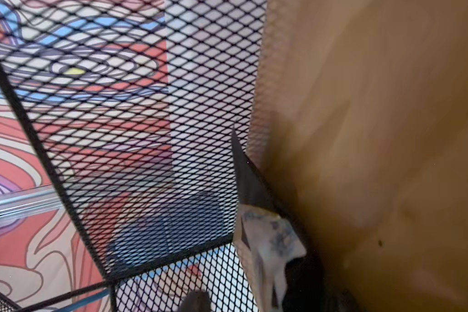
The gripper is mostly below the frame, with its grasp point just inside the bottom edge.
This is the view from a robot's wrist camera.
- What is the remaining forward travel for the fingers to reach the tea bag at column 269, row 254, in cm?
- 0.8 centimeters.
